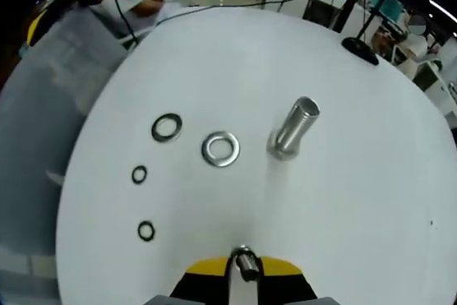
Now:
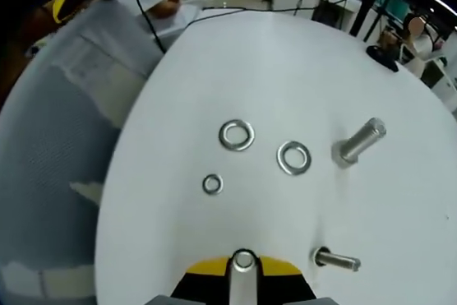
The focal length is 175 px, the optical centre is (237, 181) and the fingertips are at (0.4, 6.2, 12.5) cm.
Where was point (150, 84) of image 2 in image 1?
[110, 84]
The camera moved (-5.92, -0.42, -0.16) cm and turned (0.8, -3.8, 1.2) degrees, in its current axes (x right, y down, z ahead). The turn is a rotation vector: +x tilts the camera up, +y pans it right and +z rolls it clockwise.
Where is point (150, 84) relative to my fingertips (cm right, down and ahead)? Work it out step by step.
Match in image 1: (110, 84)
Lens distortion: too large to triangulate
Depth by eye ≈ 19.6 cm
Right of the camera ≈ -12.4 cm
Down from the camera ≈ -13.7 cm
Offset = (right, down, depth) - fingertips = (-12.4, -13.7, 19.6) - (0.4, 6.2, 12.5) = (-12.8, -19.9, 7.1) cm
Between the fingers? no
